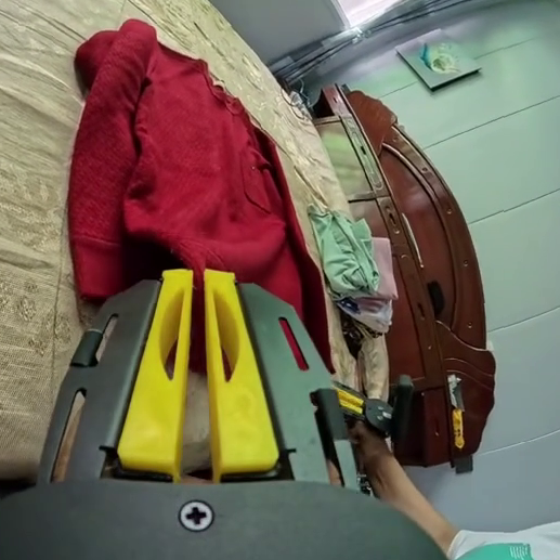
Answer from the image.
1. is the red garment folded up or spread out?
it's mostly spread out on the bed.
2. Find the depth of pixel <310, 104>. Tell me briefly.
Roughly 2150 millimetres from the viewpoint.
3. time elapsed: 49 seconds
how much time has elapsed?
49 seconds have elapsed.
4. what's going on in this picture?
a gripper with yellow fingers is held over a red sweater on a patterned bedspread, with a few other cloths, a wooden headboard and a person's arm nearby.
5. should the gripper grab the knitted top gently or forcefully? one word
gently
